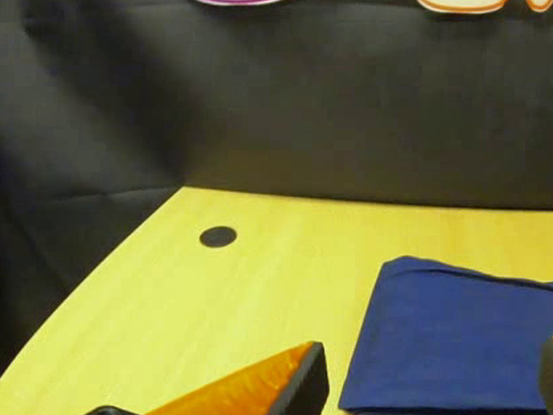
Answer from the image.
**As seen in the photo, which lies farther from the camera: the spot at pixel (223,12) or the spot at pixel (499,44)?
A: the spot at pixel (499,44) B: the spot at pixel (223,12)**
B

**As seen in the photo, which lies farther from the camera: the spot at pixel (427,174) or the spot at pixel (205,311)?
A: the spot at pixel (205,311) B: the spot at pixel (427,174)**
B

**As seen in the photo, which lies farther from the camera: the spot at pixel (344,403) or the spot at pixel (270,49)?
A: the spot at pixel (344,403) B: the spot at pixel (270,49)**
B

